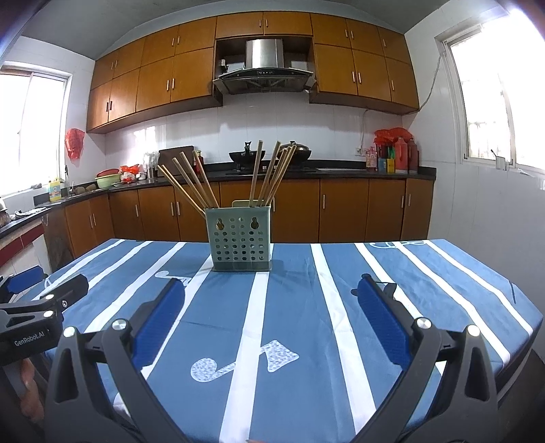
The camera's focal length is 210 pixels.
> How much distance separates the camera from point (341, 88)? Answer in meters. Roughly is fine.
1.5
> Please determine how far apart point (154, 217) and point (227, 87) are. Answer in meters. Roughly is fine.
1.3
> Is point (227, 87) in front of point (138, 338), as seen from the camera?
No
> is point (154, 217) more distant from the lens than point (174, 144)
No
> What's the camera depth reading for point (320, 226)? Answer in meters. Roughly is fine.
1.6
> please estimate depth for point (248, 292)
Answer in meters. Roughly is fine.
0.4
